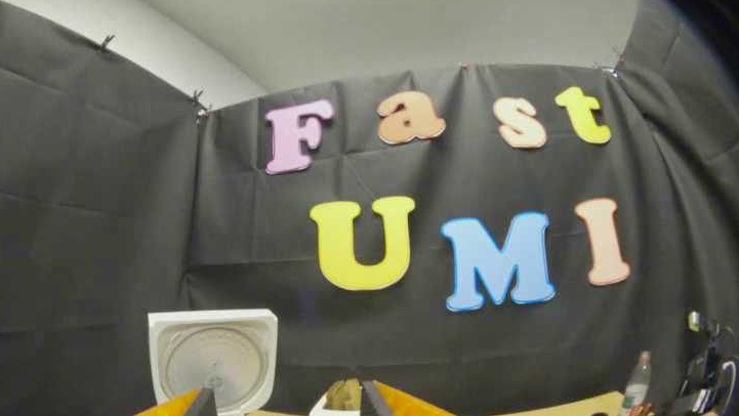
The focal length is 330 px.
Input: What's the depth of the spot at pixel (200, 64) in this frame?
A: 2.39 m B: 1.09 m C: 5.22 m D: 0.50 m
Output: A
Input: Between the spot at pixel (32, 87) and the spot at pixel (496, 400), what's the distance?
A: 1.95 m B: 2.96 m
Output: A
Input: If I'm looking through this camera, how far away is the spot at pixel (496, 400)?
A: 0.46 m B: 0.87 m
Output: B
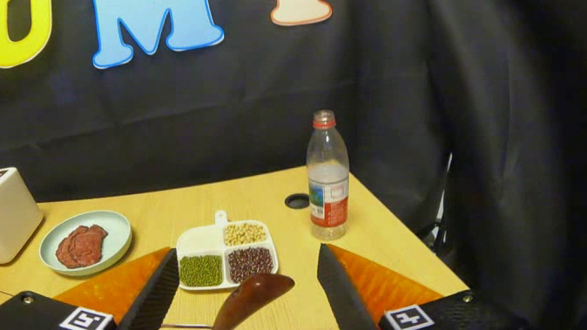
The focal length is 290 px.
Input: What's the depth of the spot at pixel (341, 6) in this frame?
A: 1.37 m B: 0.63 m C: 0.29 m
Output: B
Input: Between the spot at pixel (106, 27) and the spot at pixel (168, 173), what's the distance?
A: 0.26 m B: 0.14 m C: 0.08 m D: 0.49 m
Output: D
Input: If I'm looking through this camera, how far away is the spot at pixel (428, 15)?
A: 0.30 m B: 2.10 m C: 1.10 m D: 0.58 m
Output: D
